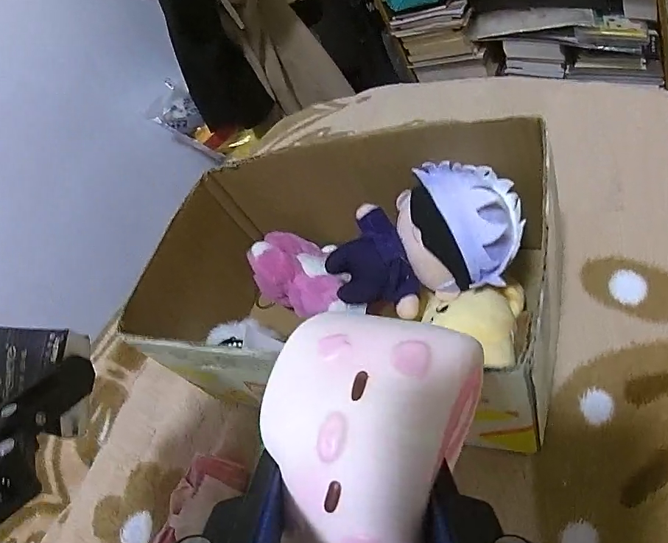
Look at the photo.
<question>Need depth of point (294, 70) from the camera. Use a full sentence.</question>
<answer>The image puts point (294, 70) at a depth of 45.0 inches.</answer>
<question>does point (389, 446) sit closer to the lens than point (287, 66) does
Write 1 for yes and 0 for no.</question>
<answer>1</answer>
<question>how far away is point (55, 286) from the camera in this shot
Use a full sentence.</question>
<answer>In this image, the depth of point (55, 286) is roughly 42.6 inches.</answer>
<question>How far from the camera would you say point (426, 174) is? Use a full sentence.</question>
<answer>The z-distance from the camera to point (426, 174) is 10.3 inches.</answer>
<question>Quick one: point (172, 76) or point (452, 199), which is farther out from the camera? Use a full sentence.</question>
<answer>Between point (452, 199) and point (172, 76), the one lying at greater depth is point (172, 76).</answer>
<question>Measure how far point (452, 199) and point (294, 70) are from each other. Use a full sentence.</question>
<answer>The 3D distance between point (452, 199) and point (294, 70) comes to 41.6 inches.</answer>
